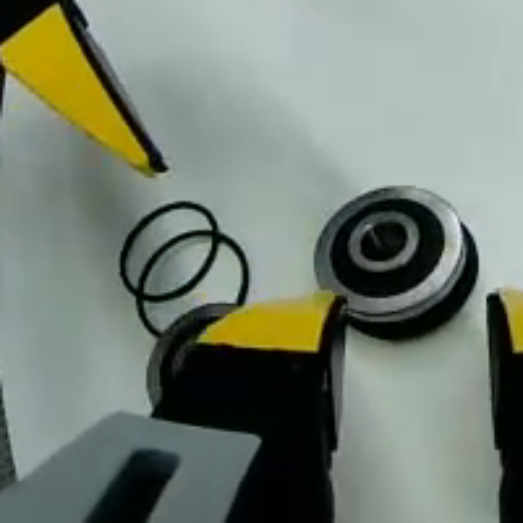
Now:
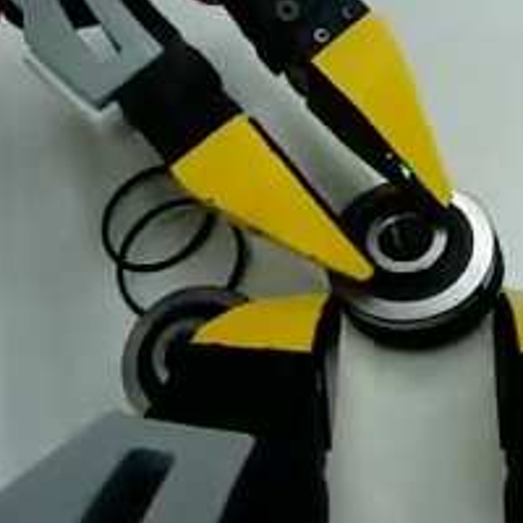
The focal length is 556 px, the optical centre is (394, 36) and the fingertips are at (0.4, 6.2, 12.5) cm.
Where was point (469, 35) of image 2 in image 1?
[443, 43]
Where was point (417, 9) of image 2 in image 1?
[395, 21]
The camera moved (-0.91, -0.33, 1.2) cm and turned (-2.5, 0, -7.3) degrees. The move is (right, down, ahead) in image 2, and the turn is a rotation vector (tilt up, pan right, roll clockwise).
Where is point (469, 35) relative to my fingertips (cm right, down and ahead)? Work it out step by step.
Match in image 1: (443, 43)
Lens distortion: small
Corrected for the turn = (443, 43) rotated by (2.5, 0, 7.3) degrees = (443, 25)
Disparity in x = 443 - 469 = -26 px
Pixels from centre = 443 - 394 = 49 px
Depth = (focal length · move right - pixels from centre · move ahead) / disparity = (556 · (-0.91) - 49 · 1.2) / (-26) = (-505.96 - 58.8) / (-26) = -564.76 / (-26) = 21.7 cm
Right of the camera = (x - centre x) · depth / focal length = (469 - 394) · 21.7 / 556 = 2.9 cm
Down from the camera = (y - centre y) · depth / focal length = (35 - 36) · 21.7 / 556 = 0.0 cm
From the fingertips = (right, down, depth) - fingertips = (2.9, 0.0, 21.7) - (0.4, 6.2, 12.5) = (2.5, -6.2, 9.2) cm
Is that point where the fingertips would close? no
